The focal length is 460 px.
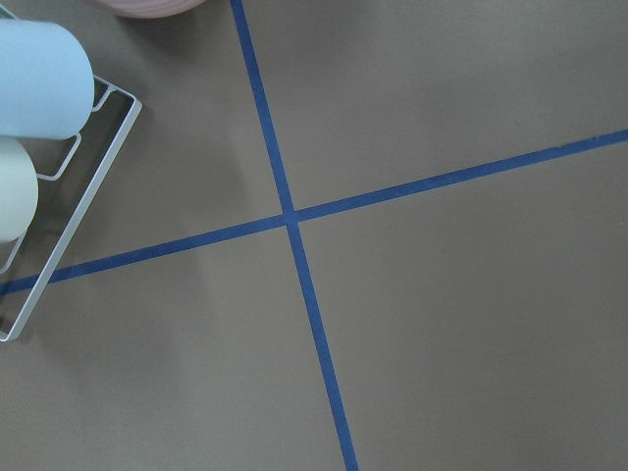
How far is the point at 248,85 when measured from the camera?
0.391 metres

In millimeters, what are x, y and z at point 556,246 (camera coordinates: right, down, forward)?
(203, 7, 382)

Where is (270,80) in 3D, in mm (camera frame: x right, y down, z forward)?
(-38, -135, 391)

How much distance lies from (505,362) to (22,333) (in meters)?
0.405

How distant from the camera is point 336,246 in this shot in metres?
0.384

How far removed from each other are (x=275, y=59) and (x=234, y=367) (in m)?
0.264

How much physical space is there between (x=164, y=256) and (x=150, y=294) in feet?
0.112

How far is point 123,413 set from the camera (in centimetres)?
38.0

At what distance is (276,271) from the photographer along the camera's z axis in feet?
1.258

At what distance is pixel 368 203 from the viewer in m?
0.386

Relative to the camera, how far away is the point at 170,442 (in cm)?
37.8

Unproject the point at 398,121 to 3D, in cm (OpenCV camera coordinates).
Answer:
(7.2, -10.0, 38.9)

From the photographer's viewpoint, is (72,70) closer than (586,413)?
Yes

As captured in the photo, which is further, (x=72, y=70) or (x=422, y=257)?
(x=422, y=257)

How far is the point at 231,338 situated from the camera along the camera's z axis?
382 mm

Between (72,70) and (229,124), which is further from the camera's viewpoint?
(229,124)

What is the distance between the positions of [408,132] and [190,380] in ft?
0.909

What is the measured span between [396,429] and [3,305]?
34.6cm

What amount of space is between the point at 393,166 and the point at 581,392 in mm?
243

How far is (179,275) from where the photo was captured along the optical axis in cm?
38.4

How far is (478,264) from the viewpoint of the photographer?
0.382 meters
